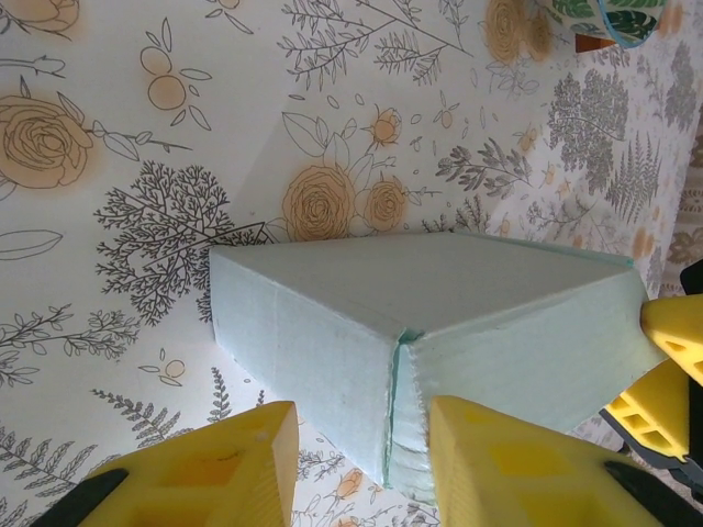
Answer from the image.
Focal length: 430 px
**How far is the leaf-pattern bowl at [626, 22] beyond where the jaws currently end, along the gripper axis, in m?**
0.240 m

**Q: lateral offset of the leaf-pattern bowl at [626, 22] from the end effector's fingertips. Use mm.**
169 mm to the right

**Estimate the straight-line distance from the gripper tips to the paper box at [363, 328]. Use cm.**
2.1 cm

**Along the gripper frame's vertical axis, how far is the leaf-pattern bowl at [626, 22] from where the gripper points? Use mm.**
93 mm up

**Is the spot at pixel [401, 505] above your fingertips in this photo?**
no

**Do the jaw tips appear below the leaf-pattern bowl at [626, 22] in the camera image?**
yes

